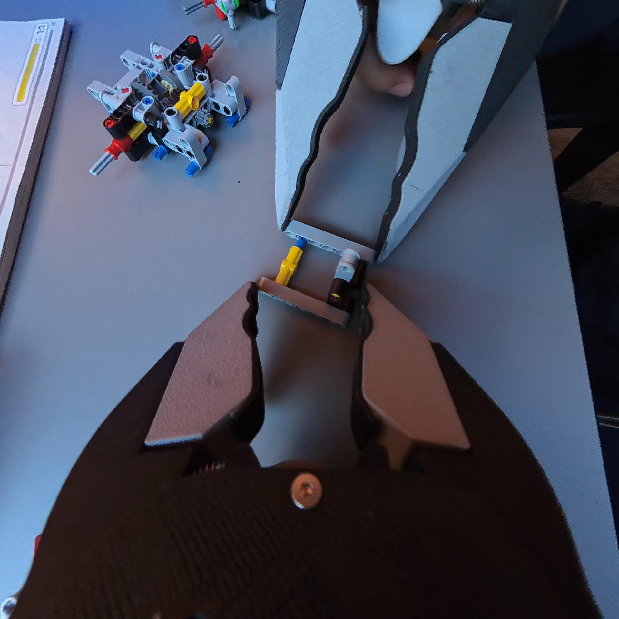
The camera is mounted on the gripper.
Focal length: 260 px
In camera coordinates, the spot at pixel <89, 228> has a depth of 16.3 cm.
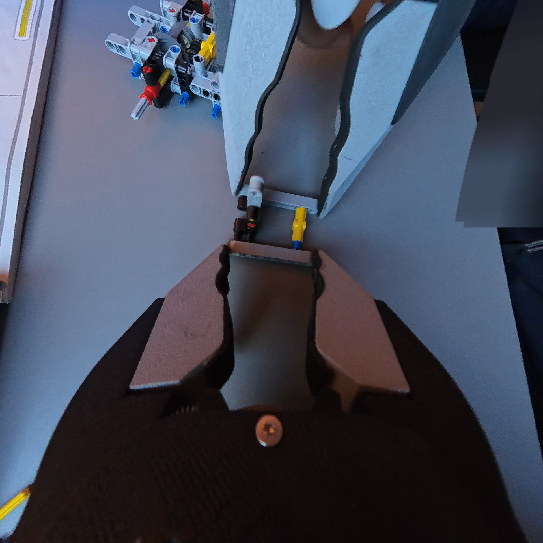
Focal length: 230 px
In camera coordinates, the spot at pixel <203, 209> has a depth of 15.8 cm.
